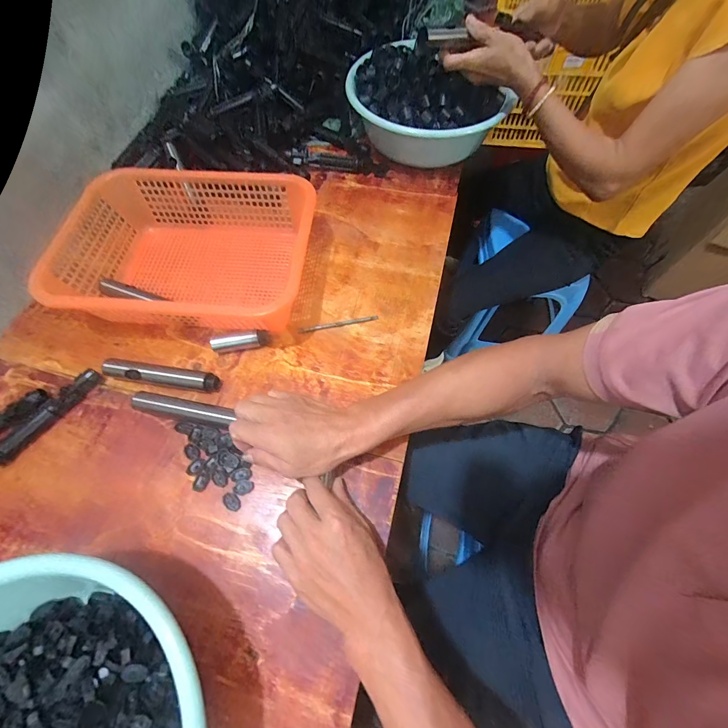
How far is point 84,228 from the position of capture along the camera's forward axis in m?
0.483

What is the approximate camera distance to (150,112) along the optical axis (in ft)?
2.102

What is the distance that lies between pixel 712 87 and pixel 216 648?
86.5 centimetres

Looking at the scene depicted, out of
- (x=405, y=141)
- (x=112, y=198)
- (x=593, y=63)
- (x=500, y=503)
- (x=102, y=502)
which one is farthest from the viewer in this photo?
(x=593, y=63)

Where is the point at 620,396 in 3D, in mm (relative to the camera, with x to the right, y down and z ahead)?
(222, 28, 288)

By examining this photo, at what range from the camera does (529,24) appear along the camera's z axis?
55.4cm

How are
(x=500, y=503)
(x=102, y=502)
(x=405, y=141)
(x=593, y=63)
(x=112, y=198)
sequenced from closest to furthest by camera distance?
(x=102, y=502)
(x=500, y=503)
(x=112, y=198)
(x=405, y=141)
(x=593, y=63)

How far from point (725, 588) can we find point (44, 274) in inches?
28.05

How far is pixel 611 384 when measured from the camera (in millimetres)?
290

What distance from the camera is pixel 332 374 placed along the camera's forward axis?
0.457m

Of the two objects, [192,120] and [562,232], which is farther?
[562,232]

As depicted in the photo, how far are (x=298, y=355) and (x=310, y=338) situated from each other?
32mm

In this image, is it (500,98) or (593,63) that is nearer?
(500,98)

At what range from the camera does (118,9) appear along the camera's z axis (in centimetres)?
53.7

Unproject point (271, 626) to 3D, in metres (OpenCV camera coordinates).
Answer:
(-0.093, 0.265, 0.336)

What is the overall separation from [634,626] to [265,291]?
554mm

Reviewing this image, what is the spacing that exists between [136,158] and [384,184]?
455mm

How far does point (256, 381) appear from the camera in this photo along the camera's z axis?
452 millimetres

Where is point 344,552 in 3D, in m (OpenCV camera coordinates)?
(-0.018, 0.170, 0.301)

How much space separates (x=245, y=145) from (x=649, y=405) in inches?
27.95

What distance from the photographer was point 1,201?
1.518 ft

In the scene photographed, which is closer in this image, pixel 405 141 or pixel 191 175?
pixel 191 175

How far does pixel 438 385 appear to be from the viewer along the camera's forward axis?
1.200ft
